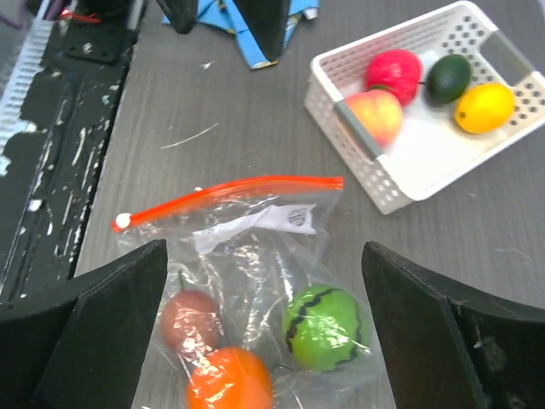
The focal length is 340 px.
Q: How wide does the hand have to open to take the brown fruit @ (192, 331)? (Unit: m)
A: 0.058 m
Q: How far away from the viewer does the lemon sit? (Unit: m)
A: 0.453 m
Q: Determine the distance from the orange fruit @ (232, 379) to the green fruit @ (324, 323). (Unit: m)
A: 0.093 m
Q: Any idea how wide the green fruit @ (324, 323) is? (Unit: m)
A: 0.078 m
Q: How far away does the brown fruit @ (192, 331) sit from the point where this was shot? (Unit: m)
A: 0.301 m
